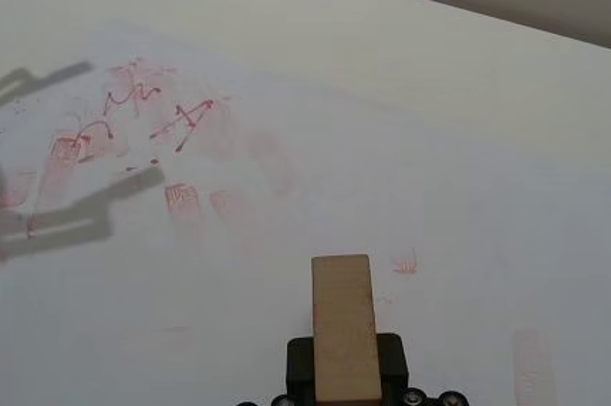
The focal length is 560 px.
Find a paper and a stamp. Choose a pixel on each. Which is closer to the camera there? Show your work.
Paper: at (475, 199), depth ≈ 21.6 cm
Stamp: at (345, 330), depth ≈ 15.9 cm
Compare the depths: 15.9 < 21.6
Closer to the camera: stamp
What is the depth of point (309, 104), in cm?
24.3
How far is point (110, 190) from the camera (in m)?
0.224
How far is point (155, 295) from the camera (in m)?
0.201
